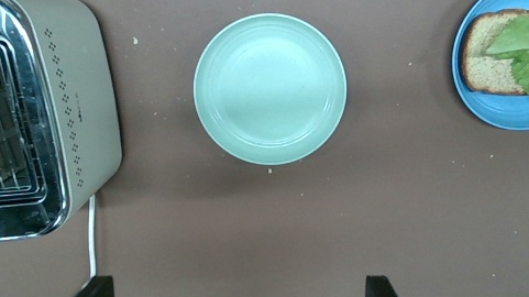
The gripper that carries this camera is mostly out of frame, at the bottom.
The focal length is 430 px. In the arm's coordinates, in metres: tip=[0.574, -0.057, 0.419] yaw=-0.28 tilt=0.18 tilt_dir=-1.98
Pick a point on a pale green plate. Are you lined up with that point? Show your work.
Pale green plate: pixel (269, 88)
Going straight down, the gripper lands at: (268, 86)
Gap right in the image ≈ 0.003 m
Gap up in the image ≈ -0.003 m
Image right, in the arm's axes = (cos(yaw), sin(yaw)) = (cos(-0.28), sin(-0.28)) = (0.961, -0.276)
Image up, in the arm's axes = (-sin(yaw), cos(yaw)) = (0.276, 0.961)
Move = gap right * image right + gap up * image up = 0.003 * (0.961, -0.276) + (-0.003) * (0.276, 0.961) = (0.002, -0.004) m
New position = tip + move = (0.574, -0.057) + (0.002, -0.004) = (0.576, -0.061) m
Length of the move = sqrt(0.002^2 + (-0.004)^2) = 0.004 m
Lined up (within 0.02 m)? 0.004 < 0.02, so yes
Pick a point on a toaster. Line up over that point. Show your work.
Toaster: pixel (78, 97)
Going straight down, the gripper lands at: (268, 86)
Gap right in the image ≈ -0.203 m
Gap up in the image ≈ 0.011 m (as if seen from straight overhead; perspective puts the point's pixel below the landing spot)
Image right, in the arm's axes = (cos(yaw), sin(yaw)) = (cos(-0.28), sin(-0.28)) = (0.961, -0.276)
Image up, in the arm's axes = (-sin(yaw), cos(yaw)) = (0.276, 0.961)
Move = gap right * image right + gap up * image up = -0.203 * (0.961, -0.276) + 0.011 * (0.276, 0.961) = (-0.192, 0.067) m
New position = tip + move = (0.574, -0.057) + (-0.192, 0.067) = (0.382, 0.010) m
Length of the move = sqrt((-0.192)^2 + 0.067^2) = 0.203 m
Lined up before the move (within 0.02 m)? 0.203 >= 0.02, so no
